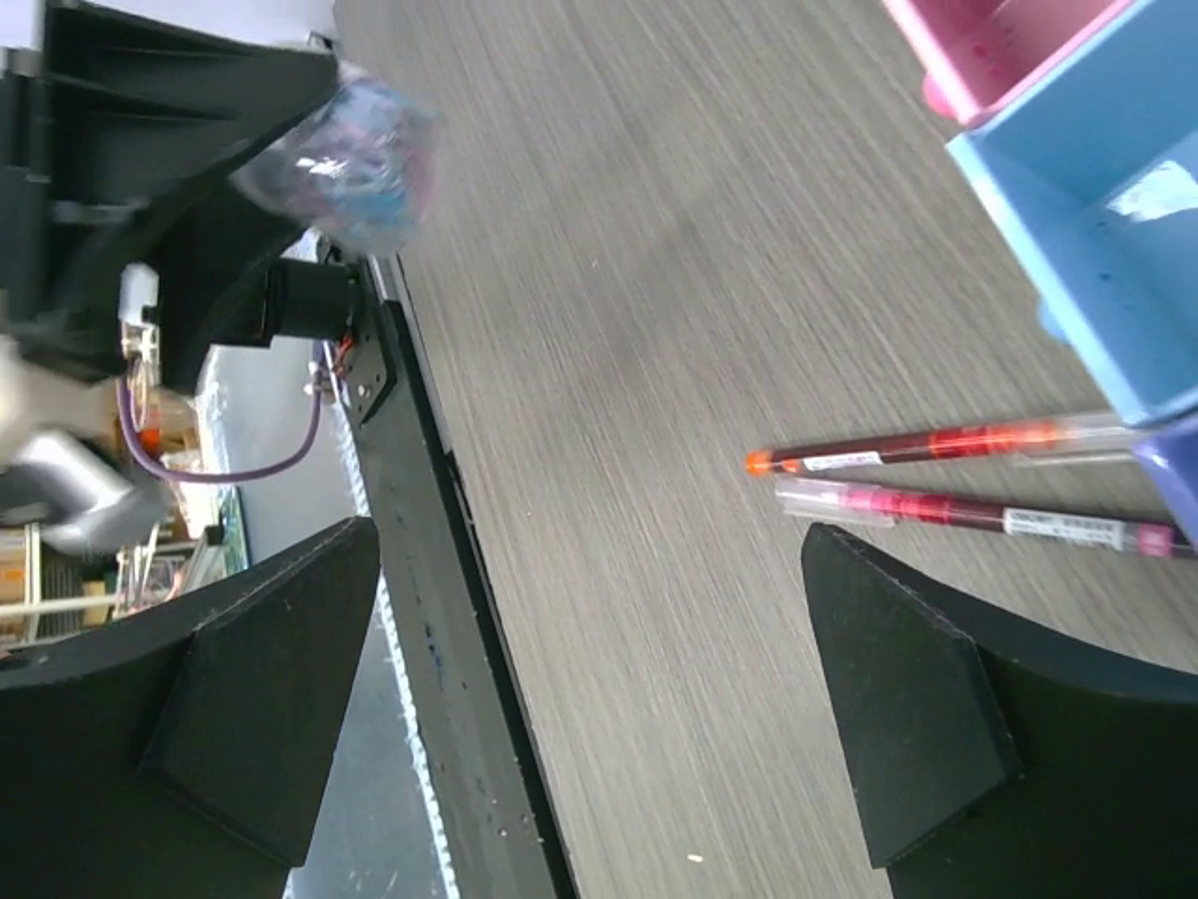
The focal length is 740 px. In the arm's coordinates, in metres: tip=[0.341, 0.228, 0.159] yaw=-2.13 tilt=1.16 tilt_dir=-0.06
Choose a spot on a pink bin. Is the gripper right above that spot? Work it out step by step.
Pink bin: pixel (1004, 47)
Where the gripper would land: (905, 521)
Offset right in the image ≈ 0.036 m
Offset up in the image ≈ 0.145 m
Image right, in the arm's axes = (cos(yaw), sin(yaw)) = (cos(-2.13), sin(-2.13)) = (-0.531, -0.848)
Image up, in the arm's axes = (-sin(yaw), cos(yaw)) = (0.848, -0.531)
Move = offset right · image right + offset up · image up = 0.036 · (-0.531, -0.848) + 0.145 · (0.848, -0.531) = (0.104, -0.108) m
New position = tip + move = (0.341, 0.228) + (0.104, -0.108) = (0.445, 0.120) m
Length of the move = √(0.104² + (-0.108)²) = 0.150 m
Lined up (within 0.02 m)? 0.150 ≥ 0.02, so no
